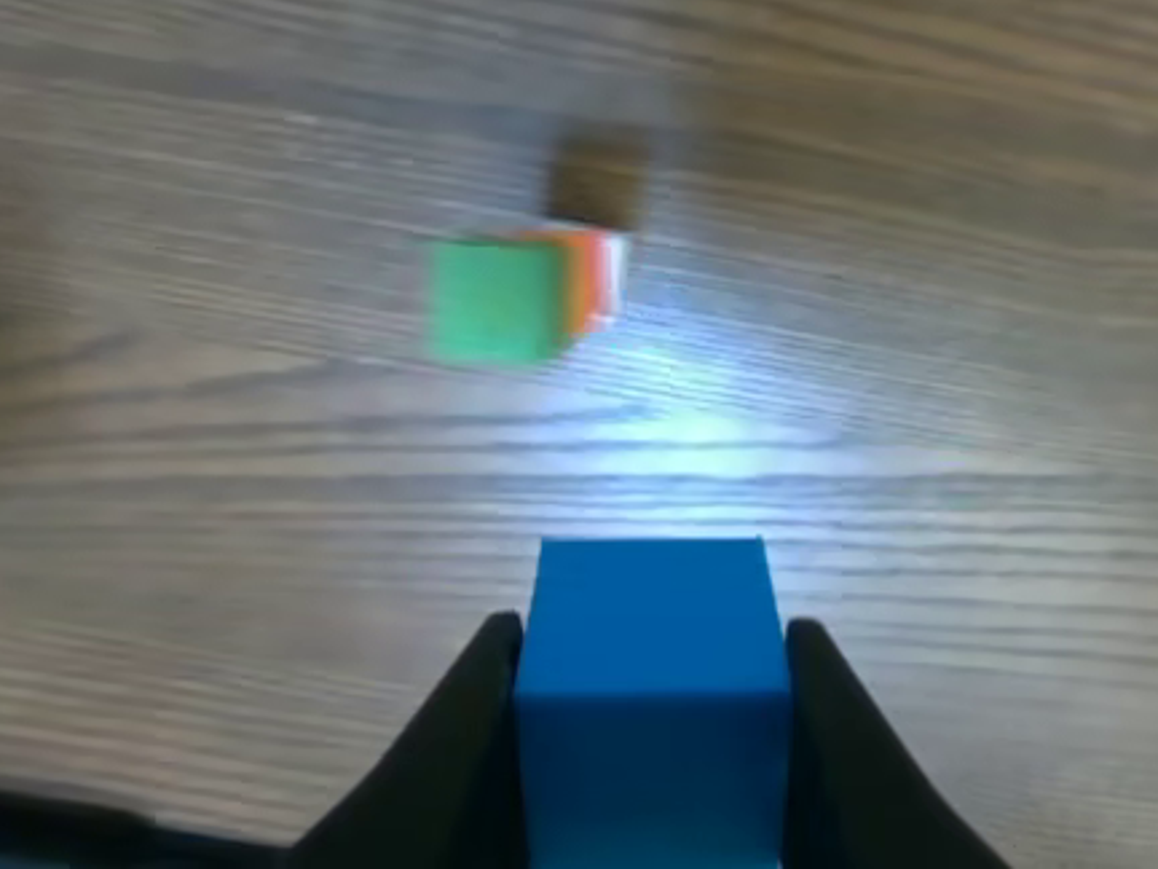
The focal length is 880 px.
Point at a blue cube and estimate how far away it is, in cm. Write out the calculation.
Location: (655, 669)
Opposite edges: (516, 704), (789, 704)
Size in the image = 789 - 516 = 273 px
True size ≈ 2.4 cm
Depth = focal length × true size / size in the image = 880 × 2.4 / 273 = 7.7 cm
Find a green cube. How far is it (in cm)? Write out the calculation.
Location: (499, 307)
Opposite edges: (432, 303), (564, 303)
Size in the image = 564 - 432 = 132 px
True size ≈ 2.9 cm
Depth = focal length × true size / size in the image = 880 × 2.9 / 132 = 19.3 cm
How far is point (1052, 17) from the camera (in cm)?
26.4
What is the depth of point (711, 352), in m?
0.293
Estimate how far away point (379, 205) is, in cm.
29.0
